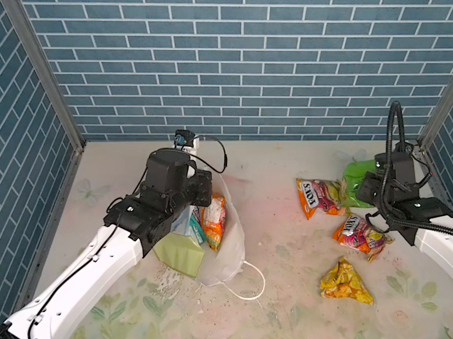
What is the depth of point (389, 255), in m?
0.97
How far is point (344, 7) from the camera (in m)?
0.93
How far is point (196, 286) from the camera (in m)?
0.92
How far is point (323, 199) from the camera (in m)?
1.03
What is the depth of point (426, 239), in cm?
57.4
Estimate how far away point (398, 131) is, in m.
0.72
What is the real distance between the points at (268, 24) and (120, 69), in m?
0.45
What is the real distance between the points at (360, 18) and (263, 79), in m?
0.31
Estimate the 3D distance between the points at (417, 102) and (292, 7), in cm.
53.6
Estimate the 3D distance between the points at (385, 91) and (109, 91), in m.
0.86
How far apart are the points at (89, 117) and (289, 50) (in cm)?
68.7
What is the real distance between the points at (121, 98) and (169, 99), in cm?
15.3
